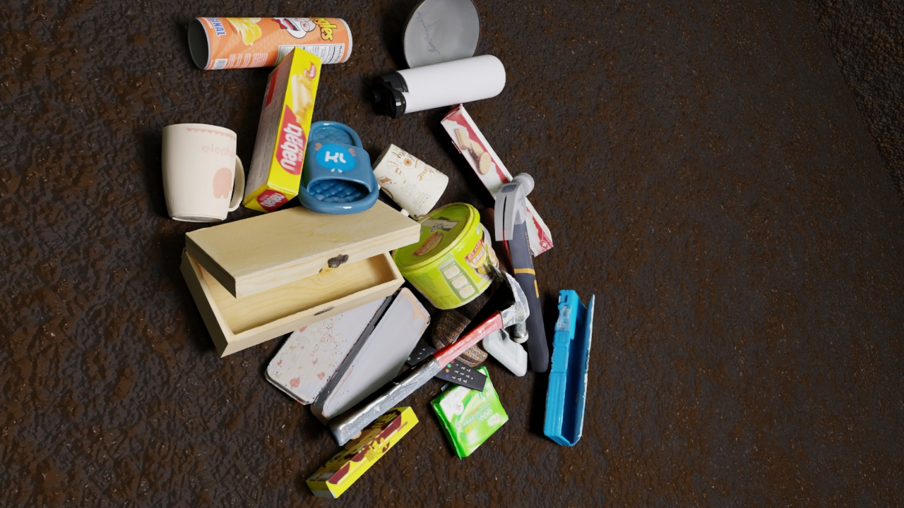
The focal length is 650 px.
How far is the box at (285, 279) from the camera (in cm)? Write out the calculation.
Endpoints: (195, 304), (418, 223)
Physical span ≈ 28.8 cm
Apparent span = sqrt((418 - 195)^2 + (304 - 223)^2) = 237 px
Depth = focal length * physical span / apparent span = 650 * 28.8 / 237 = 79.0 cm
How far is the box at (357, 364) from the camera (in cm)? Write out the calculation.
Endpoints: (283, 392), (419, 300)
Physical span ≈ 21.8 cm
Apparent span = sqrt((419 - 283)^2 + (392 - 300)^2) = 164 px
Depth = focal length * physical span / apparent span = 650 * 21.8 / 164 = 86.4 cm
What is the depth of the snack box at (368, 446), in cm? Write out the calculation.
Endpoints: (314, 495), (412, 409)
Physical span ≈ 16.5 cm
Apparent span = sqrt((412 - 314)^2 + (495 - 409)^2) = 130 px
Depth = focal length * physical span / apparent span = 650 * 16.5 / 130 = 82.5 cm
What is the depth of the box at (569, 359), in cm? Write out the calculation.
Endpoints: (576, 292), (561, 445)
Physical span ≈ 25.5 cm
Apparent span = sqrt((576 - 561)^2 + (445 - 292)^2) = 154 px
Depth = focal length * physical span / apparent span = 650 * 25.5 / 154 = 107.6 cm
